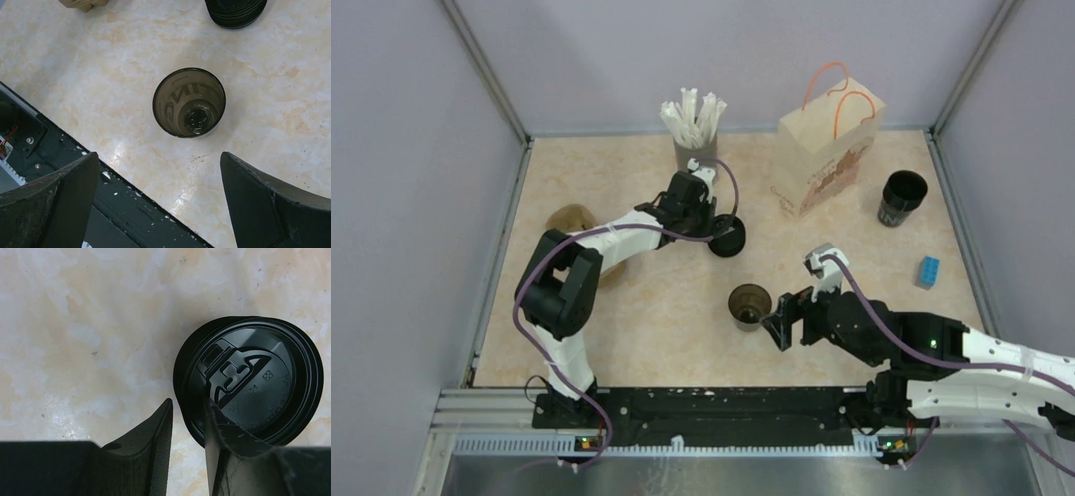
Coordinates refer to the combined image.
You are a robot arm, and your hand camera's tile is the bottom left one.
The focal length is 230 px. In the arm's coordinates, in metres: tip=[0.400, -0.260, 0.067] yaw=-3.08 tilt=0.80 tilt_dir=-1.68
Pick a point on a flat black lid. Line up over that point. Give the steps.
Flat black lid: pixel (260, 379)
Going straight down, the gripper lands at: (187, 403)
Gap right in the image ≈ 0.049 m
Gap up in the image ≈ 0.016 m
Image right, in the arm's axes = (cos(yaw), sin(yaw)) = (cos(-3.08), sin(-3.08)) = (-0.998, -0.062)
Image up, in the arm's axes = (-sin(yaw), cos(yaw)) = (0.062, -0.998)
Move = gap right · image right + gap up · image up = 0.049 · (-0.998, -0.062) + 0.016 · (0.062, -0.998) = (-0.048, -0.019) m
New position = tip + move = (0.400, -0.260) + (-0.048, -0.019) = (0.352, -0.279) m
Length of the move = √((-0.048)² + (-0.019)²) = 0.052 m
Already lined up (within 0.02 m)? 0.052 ≥ 0.02, so no
